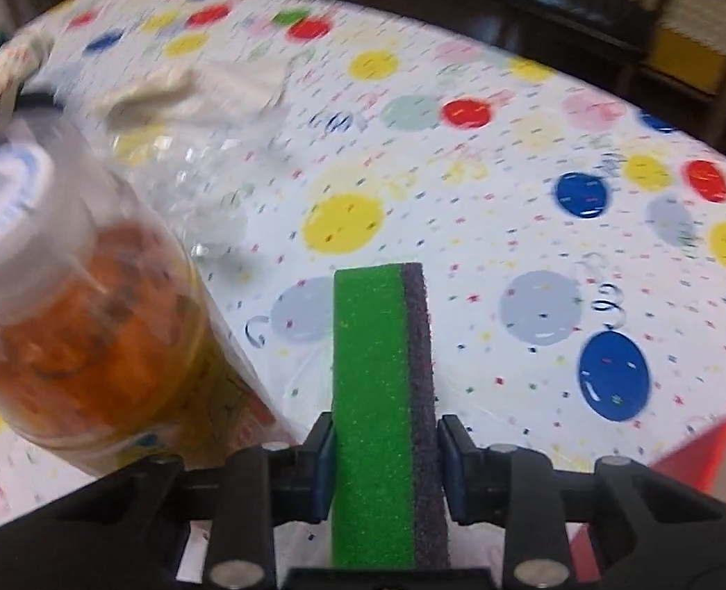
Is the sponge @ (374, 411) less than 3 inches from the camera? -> no
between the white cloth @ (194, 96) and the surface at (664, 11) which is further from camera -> the surface at (664, 11)
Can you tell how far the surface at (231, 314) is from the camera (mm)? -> ~271 millimetres
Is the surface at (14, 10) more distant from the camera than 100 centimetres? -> yes
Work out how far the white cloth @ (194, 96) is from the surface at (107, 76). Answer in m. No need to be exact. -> ~0.15 metres
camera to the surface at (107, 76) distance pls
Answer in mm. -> ~417 millimetres
